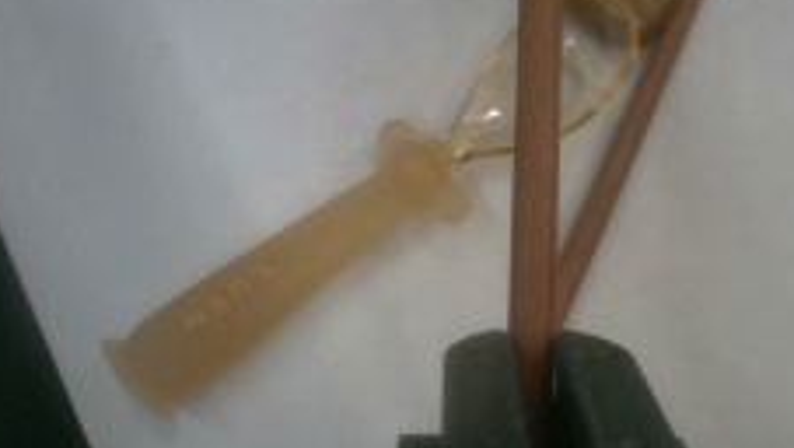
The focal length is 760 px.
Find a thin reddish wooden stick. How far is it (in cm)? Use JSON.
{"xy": [592, 222], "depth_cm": 17.0}
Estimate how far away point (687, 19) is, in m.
0.174
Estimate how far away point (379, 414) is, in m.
0.166
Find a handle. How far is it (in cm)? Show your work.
Position in the image: (194, 337)
Edge pixels: (139, 394), (448, 152)
Size in pixels = sqrt((448 - 139)^2 + (394 - 152)^2) = 392 px
True size: about 8.0 cm
Distance from the camera = focal length * true size / size in pixels = 760 * 8.0 / 392 = 15.5 cm
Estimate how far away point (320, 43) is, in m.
0.173
